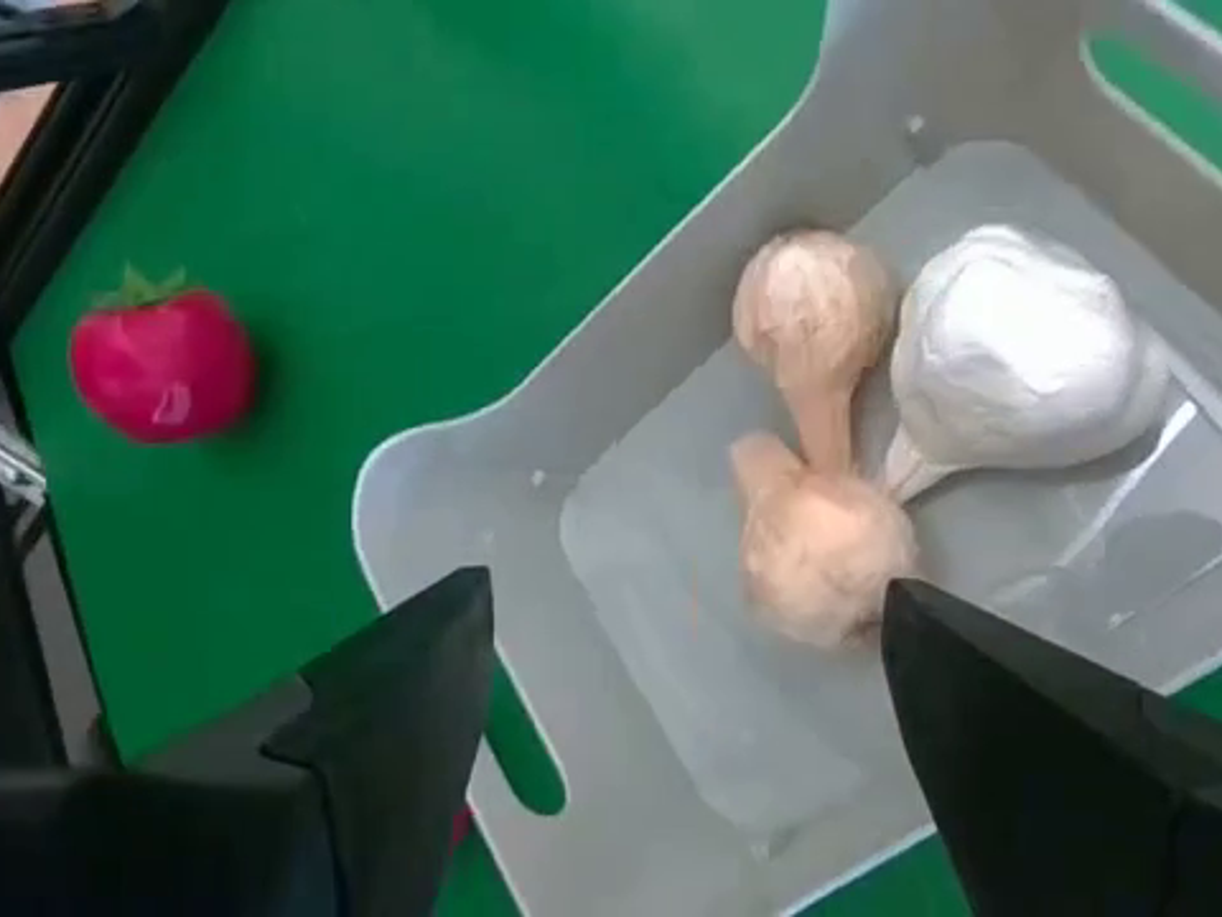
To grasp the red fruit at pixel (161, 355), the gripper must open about 6.6cm.
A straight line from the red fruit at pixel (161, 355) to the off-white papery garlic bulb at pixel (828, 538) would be 26.9cm long.
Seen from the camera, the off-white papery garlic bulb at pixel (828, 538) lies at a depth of 19.1cm.
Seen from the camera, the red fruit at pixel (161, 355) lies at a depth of 32.1cm.
